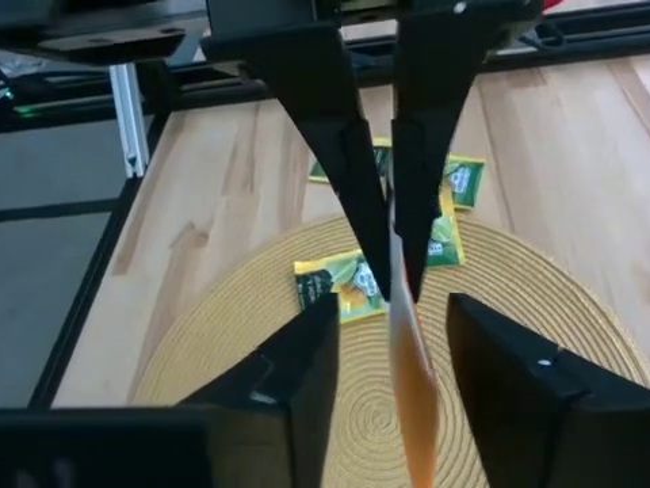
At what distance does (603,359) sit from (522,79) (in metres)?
0.32

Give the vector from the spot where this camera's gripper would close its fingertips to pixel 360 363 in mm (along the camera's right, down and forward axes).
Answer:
(8, 69, 213)

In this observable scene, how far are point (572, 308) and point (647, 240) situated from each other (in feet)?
0.30

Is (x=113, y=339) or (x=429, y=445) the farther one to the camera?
(x=113, y=339)

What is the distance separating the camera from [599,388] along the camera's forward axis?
0.196 feet

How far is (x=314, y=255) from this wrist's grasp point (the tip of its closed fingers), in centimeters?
28.1

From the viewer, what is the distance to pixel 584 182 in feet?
1.22

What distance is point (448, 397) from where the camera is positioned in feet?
0.96

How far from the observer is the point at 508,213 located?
0.37 m

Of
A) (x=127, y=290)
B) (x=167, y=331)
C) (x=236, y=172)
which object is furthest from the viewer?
(x=236, y=172)

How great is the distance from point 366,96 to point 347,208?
1.383 ft

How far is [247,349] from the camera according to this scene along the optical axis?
34.9cm

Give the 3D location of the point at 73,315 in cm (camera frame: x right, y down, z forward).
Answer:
(-22.0, 6.3, 40.6)

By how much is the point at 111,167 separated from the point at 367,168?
50.2 centimetres

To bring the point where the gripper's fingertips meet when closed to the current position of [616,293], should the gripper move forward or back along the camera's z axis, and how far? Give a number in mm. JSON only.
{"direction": "forward", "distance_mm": 201}

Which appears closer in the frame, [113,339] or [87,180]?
[113,339]

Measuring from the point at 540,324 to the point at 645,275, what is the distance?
91mm

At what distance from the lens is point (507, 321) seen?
0.283ft

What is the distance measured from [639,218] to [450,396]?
219mm

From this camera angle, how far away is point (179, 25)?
0.367ft

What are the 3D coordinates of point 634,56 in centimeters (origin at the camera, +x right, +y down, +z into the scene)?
(33.9, -20.6, 45.3)

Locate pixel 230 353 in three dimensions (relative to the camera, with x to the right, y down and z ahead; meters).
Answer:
(-0.072, 0.085, 0.350)

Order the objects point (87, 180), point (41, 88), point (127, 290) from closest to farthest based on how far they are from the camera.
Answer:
point (127, 290)
point (87, 180)
point (41, 88)

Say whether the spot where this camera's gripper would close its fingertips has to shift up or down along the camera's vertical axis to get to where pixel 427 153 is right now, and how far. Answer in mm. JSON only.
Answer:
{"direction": "up", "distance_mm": 40}

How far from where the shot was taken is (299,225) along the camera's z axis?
1.345ft

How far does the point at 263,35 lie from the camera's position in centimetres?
8.9
